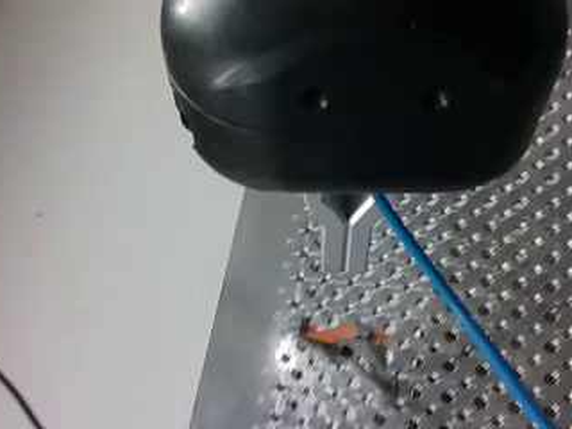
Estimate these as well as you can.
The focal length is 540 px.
Input: How far is the surface at 176,159 from me, looking through this camera? Use mm.
Output: Maybe 493 millimeters.
Input: Is the surface at 512,195 nearer than 300 millimeters to the camera or not?
Output: Nope
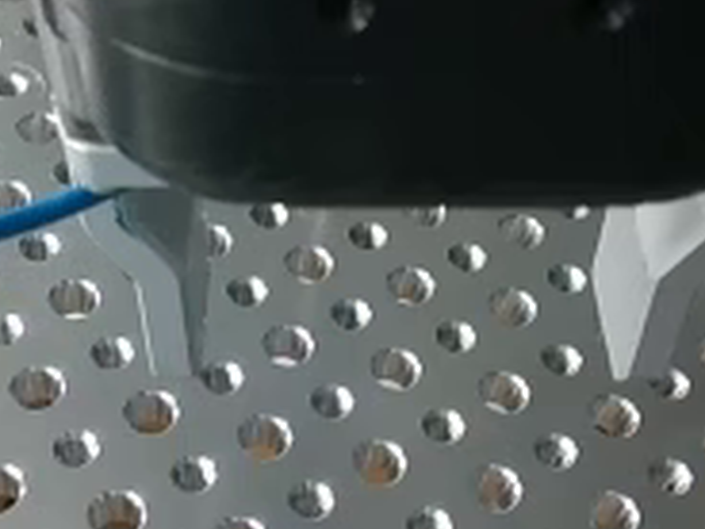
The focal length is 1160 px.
Input: How far is the surface at 109,350 from me, looking through this camera? Use mm.
Output: Maybe 205 millimeters.
Input: Is the surface at 630,446 nearer than 100 millimeters to the camera or not?
Output: Nope
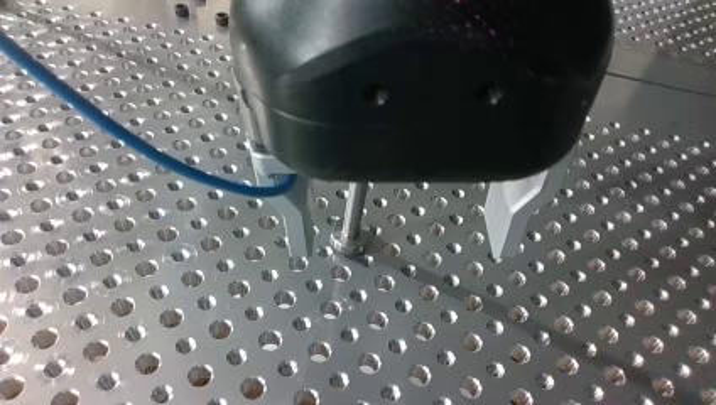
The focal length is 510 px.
Input: How far is the surface at 404,191 from me, looking through this camera? Use mm.
Output: Maybe 269 millimeters.
Input: Is the surface at 652,61 nearer than 200 millimeters to the camera or not?
Output: Nope
